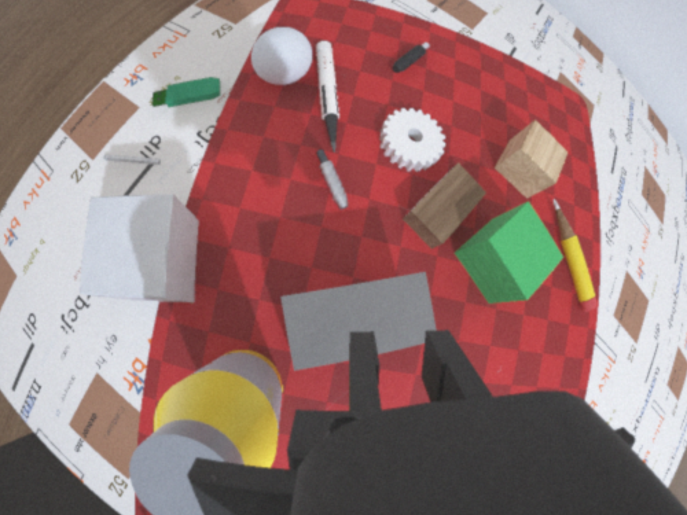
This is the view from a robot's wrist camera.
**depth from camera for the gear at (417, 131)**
about 8.8 inches

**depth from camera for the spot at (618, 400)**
about 9.0 inches

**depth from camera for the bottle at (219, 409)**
about 3.5 inches

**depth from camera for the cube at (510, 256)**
about 7.0 inches

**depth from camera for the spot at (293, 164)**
about 8.4 inches

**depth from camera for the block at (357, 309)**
about 6.3 inches

